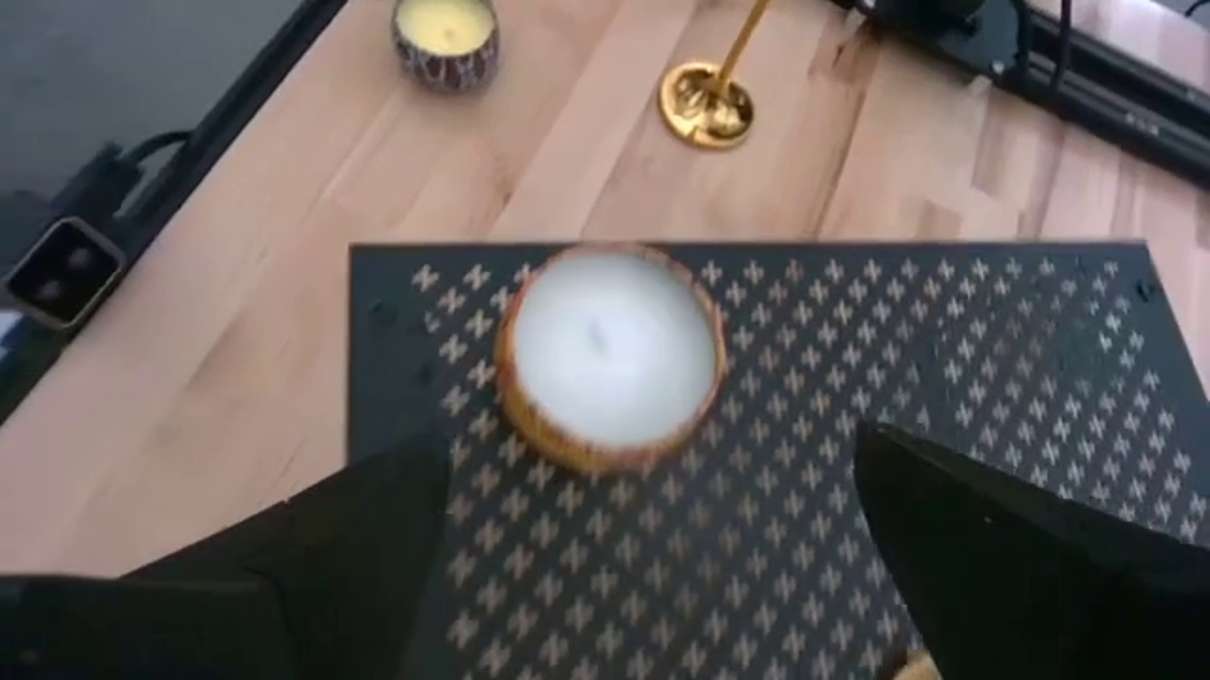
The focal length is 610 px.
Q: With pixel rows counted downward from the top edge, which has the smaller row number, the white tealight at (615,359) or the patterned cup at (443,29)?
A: the patterned cup
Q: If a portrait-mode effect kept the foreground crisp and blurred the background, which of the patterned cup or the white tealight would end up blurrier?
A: the patterned cup
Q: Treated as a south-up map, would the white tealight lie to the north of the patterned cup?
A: yes
